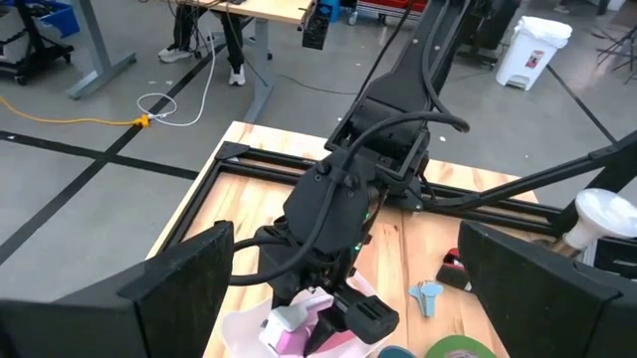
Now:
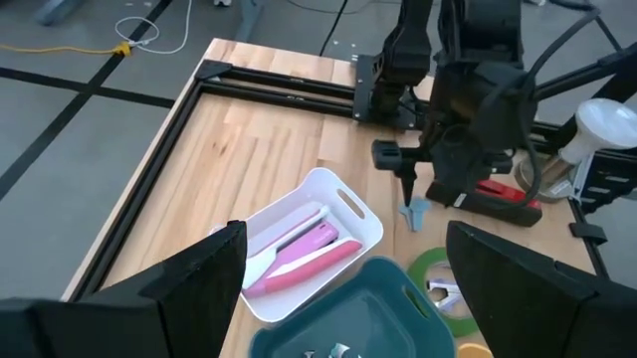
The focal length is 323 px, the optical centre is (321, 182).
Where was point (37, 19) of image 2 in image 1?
[68, 94]
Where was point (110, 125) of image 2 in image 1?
[121, 192]
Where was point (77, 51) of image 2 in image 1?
[99, 122]
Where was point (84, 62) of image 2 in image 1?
[104, 132]
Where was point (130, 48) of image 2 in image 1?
[149, 120]
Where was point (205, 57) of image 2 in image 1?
[225, 138]
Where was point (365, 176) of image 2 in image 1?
[376, 258]
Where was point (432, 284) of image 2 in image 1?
out of view
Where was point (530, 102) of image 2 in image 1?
moved
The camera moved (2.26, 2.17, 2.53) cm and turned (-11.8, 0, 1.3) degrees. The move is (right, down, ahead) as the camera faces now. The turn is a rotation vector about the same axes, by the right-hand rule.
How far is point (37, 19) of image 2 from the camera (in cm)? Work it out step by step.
Match in image 1: (68, 94)
Lens distortion: small
Without the rotation = (68, 94) rotated by (11.8, 0, -1.3) degrees = (45, 24)
Disparity in x = 45 - 37 = 8 px, too small to triangulate
Depth: about 204.0 cm
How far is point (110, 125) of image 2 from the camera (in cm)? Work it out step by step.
Match in image 1: (121, 192)
Lens distortion: small
Without the rotation = (121, 192) rotated by (11.8, 0, -1.3) degrees = (118, 130)
Disparity in x = 118 - 110 = 8 px, too small to triangulate
Depth: about 164.3 cm
